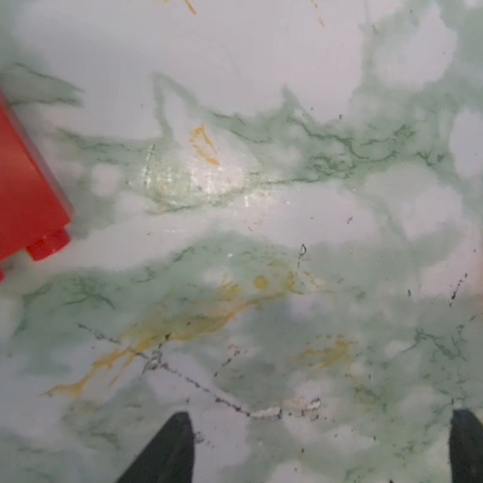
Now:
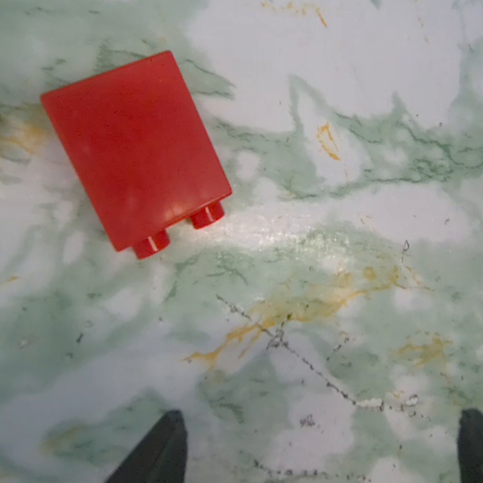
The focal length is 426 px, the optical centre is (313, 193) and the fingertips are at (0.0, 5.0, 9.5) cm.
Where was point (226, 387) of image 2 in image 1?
[97, 416]
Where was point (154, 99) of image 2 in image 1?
out of view
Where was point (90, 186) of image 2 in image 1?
out of view
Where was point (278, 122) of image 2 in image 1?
[140, 128]
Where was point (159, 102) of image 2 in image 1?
out of view
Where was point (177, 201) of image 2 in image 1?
out of view
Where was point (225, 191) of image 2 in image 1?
[63, 218]
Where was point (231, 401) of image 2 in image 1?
[104, 430]
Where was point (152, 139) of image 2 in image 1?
out of view
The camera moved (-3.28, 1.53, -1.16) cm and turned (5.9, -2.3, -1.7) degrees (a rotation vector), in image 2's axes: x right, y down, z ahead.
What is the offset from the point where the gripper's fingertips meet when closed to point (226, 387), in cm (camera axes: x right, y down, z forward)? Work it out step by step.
Match in image 1: (97, 416)
Lens distortion: small
Without the rotation = (97, 416) rotated by (-5.9, 2.3, 1.7) degrees = (98, 463)
Parallax in x = 98 − 226 = -128 px
Pixels from centre = 98 − 313 = -215 px
Depth = (focal length × move right − pixels from centre × move ahead) ÷ parallax = (426 × (-3.28) − (-215) × (-1.16)) ÷ (-128) = (-1397.28 − 249.4) ÷ (-128) = -1646.68 ÷ (-128) = 12.9 cm
Right of the camera ≈ -2.6 cm
Down from the camera ≈ 5.5 cm
From the fingertips = (right, down, depth) − fingertips = (-2.6, 5.5, 12.9) − (0.0, 5.0, 9.5) = (-2.6, 0.5, 3.4) cm
Would closing now pinch that exact spot? no
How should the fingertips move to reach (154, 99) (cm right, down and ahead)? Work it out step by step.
Match in image 1: out of view, so can't triangulate
Estimated depth ≈ 10.7 cm
Right of the camera ≈ -4.0 cm
Down from the camera ≈ -2.2 cm
From the fingertips = (right, down, depth) − fingertips = (-4.0, -2.2, 10.7) − (0.0, 5.0, 9.5) = (-4.0, -7.2, 1.2) cm
Would closing now pinch that exact spot? no
